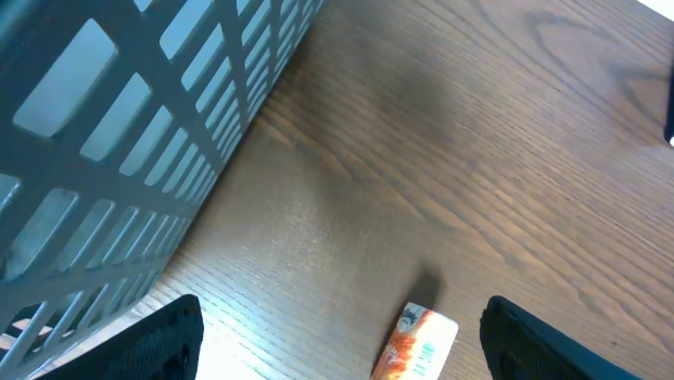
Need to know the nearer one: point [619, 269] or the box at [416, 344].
The box at [416, 344] sits closer.
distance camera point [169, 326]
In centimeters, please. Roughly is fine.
I'd estimate 8cm.
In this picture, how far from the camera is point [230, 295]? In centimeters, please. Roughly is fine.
Roughly 29cm.
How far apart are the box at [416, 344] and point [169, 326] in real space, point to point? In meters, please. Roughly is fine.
Best guess: 0.22m.
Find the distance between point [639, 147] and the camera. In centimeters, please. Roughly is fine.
Estimated at 36cm.
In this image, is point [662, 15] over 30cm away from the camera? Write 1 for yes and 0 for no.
1
